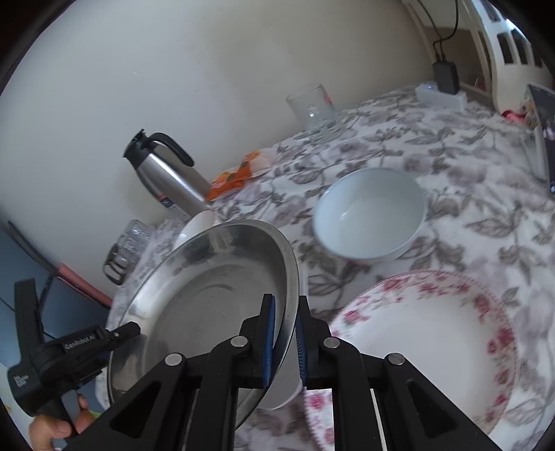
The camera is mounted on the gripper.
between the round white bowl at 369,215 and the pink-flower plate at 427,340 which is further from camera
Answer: round white bowl
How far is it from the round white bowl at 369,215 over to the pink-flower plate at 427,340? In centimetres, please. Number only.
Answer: 14.1
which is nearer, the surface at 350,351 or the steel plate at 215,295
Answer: surface at 350,351
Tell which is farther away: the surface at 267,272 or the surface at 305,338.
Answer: surface at 267,272
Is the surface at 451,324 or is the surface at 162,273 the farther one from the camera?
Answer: surface at 162,273
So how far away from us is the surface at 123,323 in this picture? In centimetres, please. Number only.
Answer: 19.7
